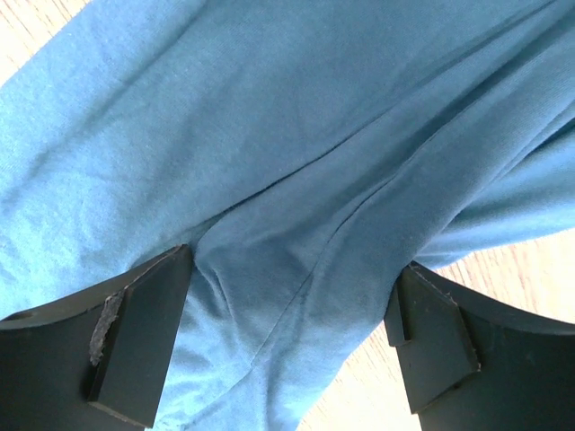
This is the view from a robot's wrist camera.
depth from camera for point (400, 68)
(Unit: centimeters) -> Depth: 12.2 centimetres.
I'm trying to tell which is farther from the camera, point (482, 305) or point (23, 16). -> Point (23, 16) is the more distant one.
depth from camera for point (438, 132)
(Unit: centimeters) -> 13.0 centimetres, roughly.
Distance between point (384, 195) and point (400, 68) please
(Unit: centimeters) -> About 4.5 centimetres apart.
